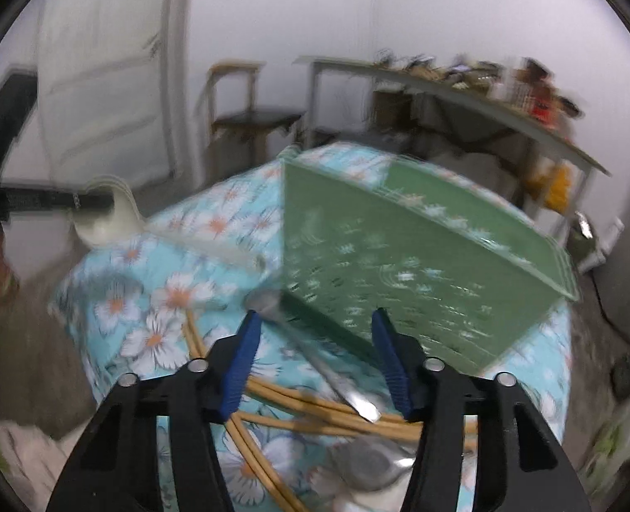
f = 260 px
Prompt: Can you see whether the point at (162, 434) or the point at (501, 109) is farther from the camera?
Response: the point at (501, 109)

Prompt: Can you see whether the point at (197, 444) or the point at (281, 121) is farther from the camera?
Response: the point at (281, 121)

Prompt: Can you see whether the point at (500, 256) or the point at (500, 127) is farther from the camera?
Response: the point at (500, 127)

